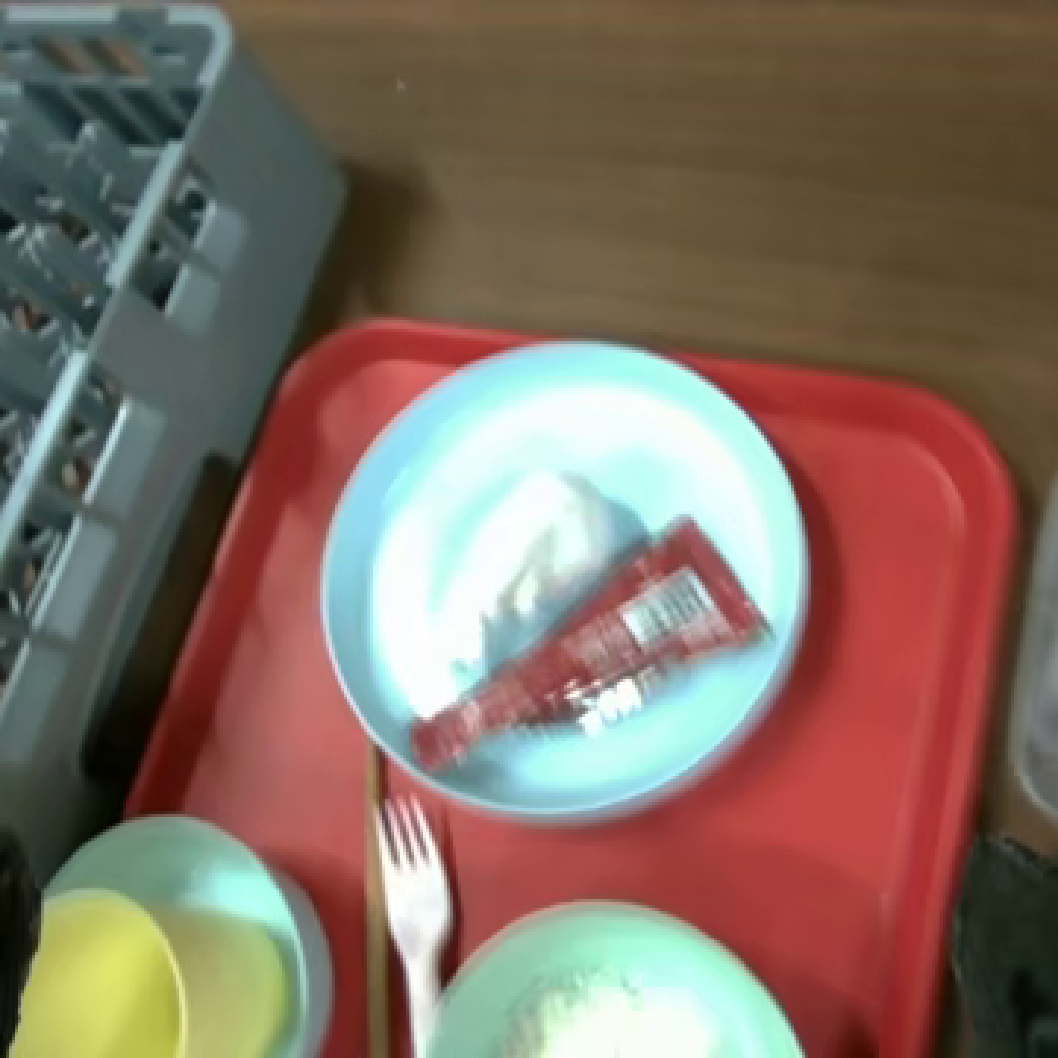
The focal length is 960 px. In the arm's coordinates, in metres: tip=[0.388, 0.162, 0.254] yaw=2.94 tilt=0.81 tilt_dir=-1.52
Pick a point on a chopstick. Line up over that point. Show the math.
Chopstick: pixel (374, 768)
Spot straight below the gripper: (684, 872)
Gap right in the image ≈ -0.116 m
Gap up in the image ≈ 0.038 m
Image right, in the arm's axes = (cos(yaw), sin(yaw)) = (cos(2.94), sin(2.94)) = (-0.980, 0.200)
Image up, in the arm's axes = (-sin(yaw), cos(yaw)) = (-0.200, -0.980)
Move = gap right · image right + gap up · image up = -0.116 · (-0.980, 0.200) + 0.038 · (-0.200, -0.980) = (0.106, -0.060) m
New position = tip + move = (0.388, 0.162) + (0.106, -0.060) = (0.494, 0.102) m
Length of the move = √(0.106² + (-0.060)²) = 0.122 m
Lined up before moving (within 0.02 m)? 0.122 ≥ 0.02, so no
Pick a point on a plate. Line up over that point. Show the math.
Plate: pixel (583, 409)
Spot straight below the gripper: (684, 872)
Gap right in the image ≈ -0.029 m
Gap up in the image ≈ 0.175 m
Image right, in the arm's axes = (cos(yaw), sin(yaw)) = (cos(2.94), sin(2.94)) = (-0.980, 0.200)
Image up, in the arm's axes = (-sin(yaw), cos(yaw)) = (-0.200, -0.980)
Move = gap right · image right + gap up · image up = -0.029 · (-0.980, 0.200) + 0.175 · (-0.200, -0.980) = (-0.007, -0.177) m
New position = tip + move = (0.388, 0.162) + (-0.007, -0.177) = (0.381, -0.015) m
Length of the move = √((-0.007)² + (-0.177)²) = 0.177 m
Lined up before moving (within 0.02 m)? 0.177 ≥ 0.02, so no
